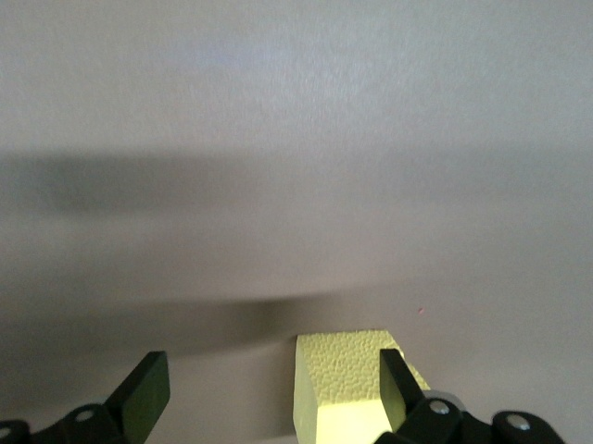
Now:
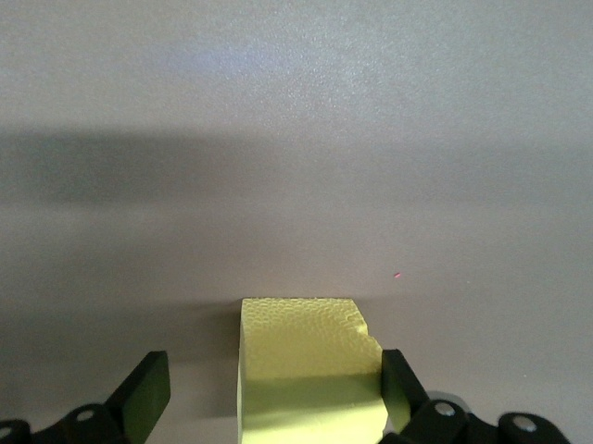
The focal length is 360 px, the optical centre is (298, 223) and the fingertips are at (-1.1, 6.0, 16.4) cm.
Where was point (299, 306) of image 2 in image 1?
[345, 339]
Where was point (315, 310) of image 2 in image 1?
[359, 342]
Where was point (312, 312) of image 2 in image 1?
[357, 344]
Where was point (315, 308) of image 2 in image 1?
[358, 340]
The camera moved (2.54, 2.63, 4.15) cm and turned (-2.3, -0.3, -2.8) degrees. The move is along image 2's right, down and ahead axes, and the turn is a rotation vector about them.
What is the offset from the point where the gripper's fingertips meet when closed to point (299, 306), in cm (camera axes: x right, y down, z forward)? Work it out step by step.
In image 1: (345, 339)
Lens distortion: small
Without the rotation = (345, 339) rotated by (2.3, 0.3, 2.8) degrees = (341, 325)
Shift in x = 341 - 299 = 42 px
Pixels from centre = 341 - 298 = 43 px
Depth = (focal length * move right - pixels from centre * move ahead) / shift = (360 * 2.54 - 43 * 4.15) / 42 = (914.4 - 178.45) / 42 = 735.95 / 42 = 17.5 cm
Right of the camera = (x - centre x) * depth / focal length = (299 - 298) * 17.5 / 360 = 0.0 cm
Down from the camera = (y - centre y) * depth / focal length = (306 - 223) * 17.5 / 360 = 4.0 cm
From the fingertips = (right, down, depth) - fingertips = (0.0, 4.0, 17.5) - (-1.1, 6.0, 16.4) = (1.1, -2.0, 1.1) cm
If I closed now, would that point be between the fingertips? maybe
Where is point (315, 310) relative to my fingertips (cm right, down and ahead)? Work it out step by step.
In image 1: (359, 342)
Lens distortion: small
Without the rotation = (359, 342) rotated by (2.3, 0.3, 2.8) degrees = (355, 329)
Shift in x = 355 - 315 = 40 px
Pixels from centre = 355 - 298 = 57 px
Depth = (focal length * move right - pixels from centre * move ahead) / shift = (360 * 2.54 - 57 * 4.15) / 40 = (914.4 - 236.55) / 40 = 677.85 / 40 = 16.9 cm
Right of the camera = (x - centre x) * depth / focal length = (315 - 298) * 16.9 / 360 = 0.8 cm
Down from the camera = (y - centre y) * depth / focal length = (310 - 223) * 16.9 / 360 = 4.1 cm
From the fingertips = (right, down, depth) - fingertips = (0.8, 4.1, 16.9) - (-1.1, 6.0, 16.4) = (1.9, -1.9, 0.5) cm
If I closed now, would that point be between the fingertips? maybe
